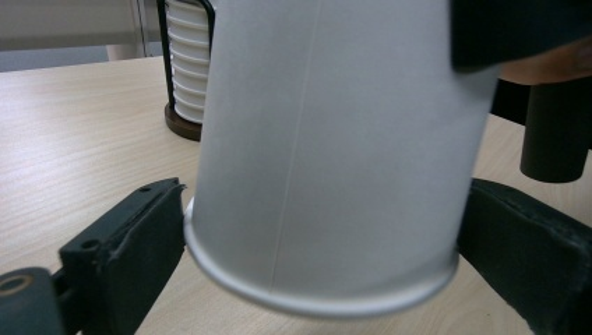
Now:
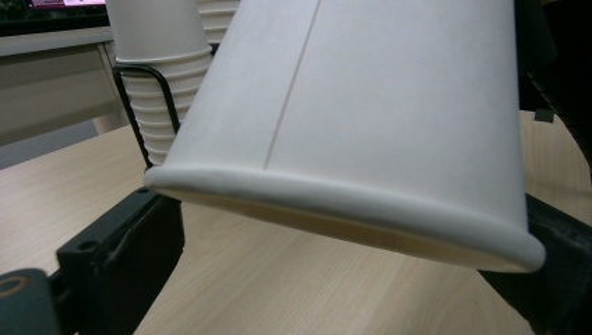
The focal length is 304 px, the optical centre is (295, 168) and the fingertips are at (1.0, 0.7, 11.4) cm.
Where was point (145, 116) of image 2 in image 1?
[181, 47]
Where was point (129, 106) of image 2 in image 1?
[165, 33]
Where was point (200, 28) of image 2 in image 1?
out of view
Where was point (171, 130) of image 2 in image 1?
[204, 69]
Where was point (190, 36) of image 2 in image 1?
out of view
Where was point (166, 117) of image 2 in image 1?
[204, 55]
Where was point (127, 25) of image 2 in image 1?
out of view
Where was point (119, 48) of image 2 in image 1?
out of view
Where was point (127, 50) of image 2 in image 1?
out of view
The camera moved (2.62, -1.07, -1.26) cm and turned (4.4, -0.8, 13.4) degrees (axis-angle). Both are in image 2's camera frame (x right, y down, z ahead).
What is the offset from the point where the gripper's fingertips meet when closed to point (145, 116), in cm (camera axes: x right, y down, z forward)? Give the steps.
In image 1: (181, 47)
Lens distortion: small
Without the rotation = (181, 47) rotated by (-4.4, 0.8, -13.4) degrees = (167, 102)
Shift in x = 167 - 145 = 22 px
Pixels from centre = 167 - 295 = -128 px
Depth = (focal length * move right - pixels from centre * move ahead) / shift = (304 * 2.62 - (-128) * (-1.26)) / 22 = (796.48 - 161.28) / 22 = 635.2 / 22 = 28.9 cm
Right of the camera = (x - centre x) * depth / focal length = (145 - 295) * 28.9 / 304 = -14.3 cm
Down from the camera = (y - centre y) * depth / focal length = (116 - 168) * 28.9 / 304 = -4.9 cm
From the fingertips = (right, down, depth) - fingertips = (-14.3, -4.9, 28.9) - (1.0, 0.7, 11.4) = (-15.3, -5.6, 17.5) cm
Between the fingers? no
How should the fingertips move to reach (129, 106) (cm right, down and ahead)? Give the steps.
In image 1: (165, 33)
Lens distortion: small
Without the rotation = (165, 33) rotated by (-4.4, 0.8, -13.4) degrees = (149, 92)
Shift in x = 149 - 129 = 20 px
Pixels from centre = 149 - 295 = -146 px
Depth = (focal length * move right - pixels from centre * move ahead) / shift = (304 * 2.62 - (-146) * (-1.26)) / 20 = (796.48 - 183.96) / 20 = 612.52 / 20 = 30.6 cm
Right of the camera ~ -16.9 cm
Down from the camera ~ -6.2 cm
From the fingertips = (right, down, depth) - fingertips = (-16.9, -6.2, 30.6) - (1.0, 0.7, 11.4) = (-17.9, -6.9, 19.2) cm
Between the fingers? no
